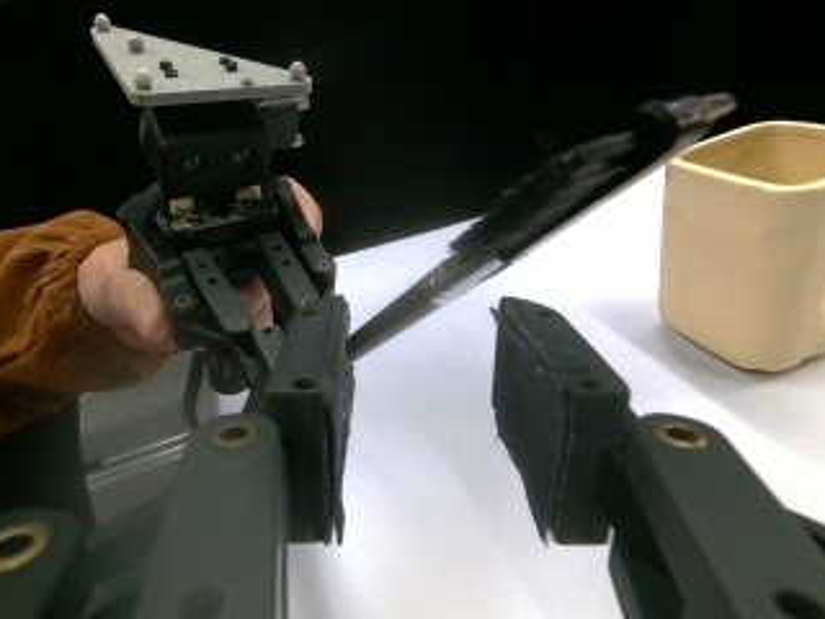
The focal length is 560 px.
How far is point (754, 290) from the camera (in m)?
0.276
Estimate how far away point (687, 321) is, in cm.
32.6
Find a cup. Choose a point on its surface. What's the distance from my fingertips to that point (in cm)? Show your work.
Where the fingertips would meet: pixel (417, 341), depth: about 11.2 cm
Cup: pixel (772, 246), depth: about 26.0 cm
Ahead = object depth - fingertip depth = 26.0 - 11.2 = 14.8 cm
Right of the fingertips: about 17.8 cm
Down from the fingertips: about -3.5 cm
Distance = sqrt(ahead^2 + right^2 + down^2) = sqrt(14.8^2 + 17.8^2 + (-3.5)^2) = 23.4 cm
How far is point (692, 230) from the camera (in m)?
0.298
